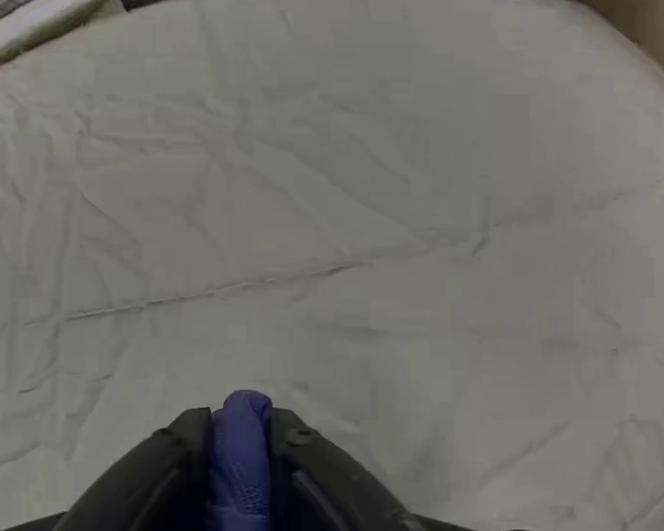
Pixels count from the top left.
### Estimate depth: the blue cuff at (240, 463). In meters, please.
0.083m

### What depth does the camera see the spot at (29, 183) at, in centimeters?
24.3cm

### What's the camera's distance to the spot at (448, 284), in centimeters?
22.3cm

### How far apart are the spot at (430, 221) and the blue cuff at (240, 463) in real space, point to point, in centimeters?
20.1cm

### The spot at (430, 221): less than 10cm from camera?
no

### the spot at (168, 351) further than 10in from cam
no

